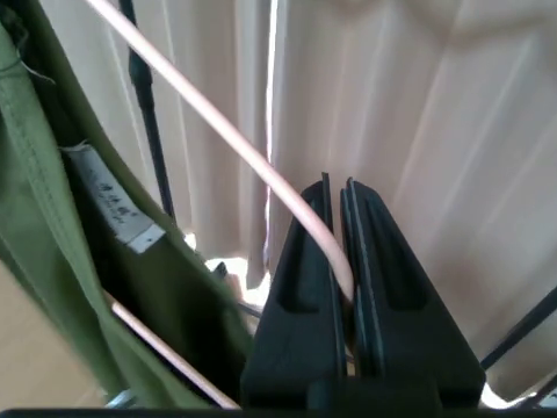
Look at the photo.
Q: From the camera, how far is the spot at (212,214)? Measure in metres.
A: 1.119 metres
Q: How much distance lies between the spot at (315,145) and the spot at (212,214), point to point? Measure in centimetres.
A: 45.0 centimetres
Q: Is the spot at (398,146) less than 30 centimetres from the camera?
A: No
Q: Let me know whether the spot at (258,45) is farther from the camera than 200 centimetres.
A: No
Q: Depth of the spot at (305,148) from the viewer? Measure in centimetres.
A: 80.1 centimetres
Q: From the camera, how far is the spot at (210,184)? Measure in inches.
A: 40.0 inches
